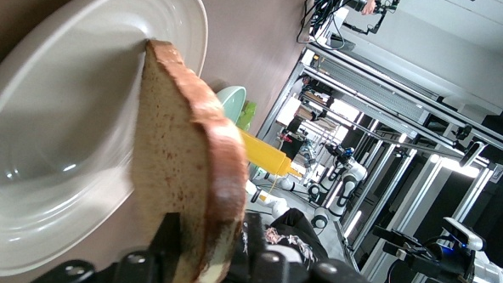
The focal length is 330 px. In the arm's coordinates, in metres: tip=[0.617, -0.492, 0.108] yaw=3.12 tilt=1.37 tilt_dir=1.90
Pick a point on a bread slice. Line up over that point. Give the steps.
Bread slice: at (189, 171)
Going straight down, the gripper lands at: (165, 200)
Offset right in the image ≈ 0.017 m
Offset up in the image ≈ 0.029 m
Image right, in the arm's axes = (cos(yaw), sin(yaw)) = (cos(3.12), sin(3.12)) = (-1.000, 0.022)
Image up, in the arm's axes = (-sin(yaw), cos(yaw)) = (-0.022, -1.000)
Move = offset right × image right + offset up × image up = 0.017 × (-1.000, 0.022) + 0.029 × (-0.022, -1.000) = (-0.018, -0.029) m
New position = tip + move = (0.617, -0.492) + (-0.018, -0.029) = (0.599, -0.521) m
Length of the move = √((-0.018)² + (-0.029)²) = 0.034 m
Lined up already (within 0.02 m)? 0.034 ≥ 0.02, so no
